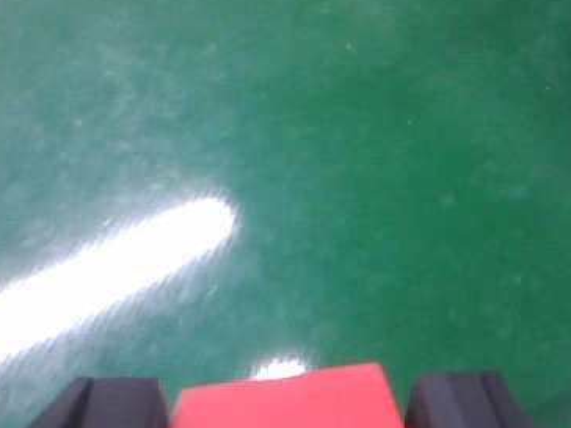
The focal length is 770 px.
Say which is more distant from the camera: the spot at pixel (225, 63) or the spot at pixel (465, 289). Answer: spot at pixel (225, 63)
the depth at the spot at pixel (320, 50), in metres? Number only. Answer: 0.554
How far into the scene is the spot at pixel (265, 264), counting from the camera, in metres? Number only. Answer: 0.448
Nearer to camera: the spot at pixel (563, 347), or the spot at pixel (523, 49)? Answer: spot at pixel (563, 347)
Does the gap between the lens and the spot at pixel (68, 284) exceed 0.7 m? Reply YES or NO. Answer: NO
